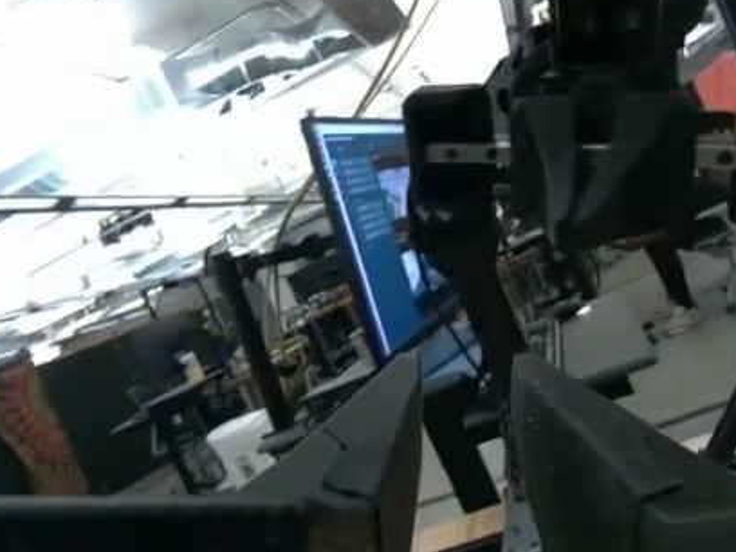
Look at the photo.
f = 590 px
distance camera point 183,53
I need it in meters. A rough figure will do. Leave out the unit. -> 3.8
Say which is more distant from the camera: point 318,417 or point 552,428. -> point 318,417
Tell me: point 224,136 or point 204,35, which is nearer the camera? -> point 204,35
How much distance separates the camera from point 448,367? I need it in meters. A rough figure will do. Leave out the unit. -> 1.1
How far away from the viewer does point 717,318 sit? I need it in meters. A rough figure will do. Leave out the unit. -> 3.7
